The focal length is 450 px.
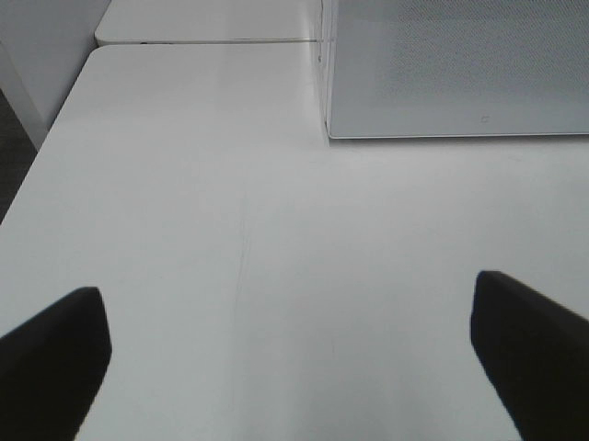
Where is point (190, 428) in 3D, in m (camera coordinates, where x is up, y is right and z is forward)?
(-0.172, -0.077, 0.346)

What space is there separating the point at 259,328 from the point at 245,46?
0.479 meters

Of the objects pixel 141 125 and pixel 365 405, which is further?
pixel 141 125

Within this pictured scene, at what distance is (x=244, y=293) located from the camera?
1.385 feet

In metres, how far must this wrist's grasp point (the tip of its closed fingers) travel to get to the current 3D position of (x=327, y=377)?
0.274

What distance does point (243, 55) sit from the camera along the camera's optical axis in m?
0.699

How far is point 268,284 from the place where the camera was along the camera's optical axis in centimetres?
42.8

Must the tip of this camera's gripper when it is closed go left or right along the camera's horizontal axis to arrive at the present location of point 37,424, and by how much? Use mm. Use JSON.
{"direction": "left", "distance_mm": 50}

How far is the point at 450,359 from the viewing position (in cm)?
37.8

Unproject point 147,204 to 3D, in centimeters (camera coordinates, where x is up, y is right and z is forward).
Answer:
(-0.4, -15.9, 49.9)

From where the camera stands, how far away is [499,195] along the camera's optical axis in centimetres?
49.6

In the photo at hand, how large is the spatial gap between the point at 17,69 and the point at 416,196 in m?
0.480

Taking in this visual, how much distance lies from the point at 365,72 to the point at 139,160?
28.3cm

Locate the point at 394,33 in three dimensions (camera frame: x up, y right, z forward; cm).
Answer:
(16.1, 9.8, 43.9)

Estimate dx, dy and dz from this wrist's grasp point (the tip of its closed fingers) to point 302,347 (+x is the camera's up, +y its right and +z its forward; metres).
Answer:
(-0.093, 0.008, 0.266)

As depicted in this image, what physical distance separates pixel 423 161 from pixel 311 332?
0.252m

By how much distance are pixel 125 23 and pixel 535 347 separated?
2.692 feet

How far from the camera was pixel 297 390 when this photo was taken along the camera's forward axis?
0.363 meters

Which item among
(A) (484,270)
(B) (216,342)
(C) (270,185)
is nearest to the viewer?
(B) (216,342)

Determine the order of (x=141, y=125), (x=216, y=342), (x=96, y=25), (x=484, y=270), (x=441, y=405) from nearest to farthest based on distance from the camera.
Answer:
(x=441, y=405) → (x=216, y=342) → (x=484, y=270) → (x=141, y=125) → (x=96, y=25)

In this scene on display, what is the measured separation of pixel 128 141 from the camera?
22.39 inches

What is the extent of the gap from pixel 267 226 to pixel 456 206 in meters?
0.203

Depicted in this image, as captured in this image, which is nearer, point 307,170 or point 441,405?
point 441,405

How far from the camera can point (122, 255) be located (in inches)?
17.85

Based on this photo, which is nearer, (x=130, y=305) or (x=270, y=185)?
(x=130, y=305)

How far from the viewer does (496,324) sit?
0.109m

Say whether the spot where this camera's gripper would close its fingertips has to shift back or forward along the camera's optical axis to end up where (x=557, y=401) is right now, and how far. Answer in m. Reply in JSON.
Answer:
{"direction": "back", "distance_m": 0.032}
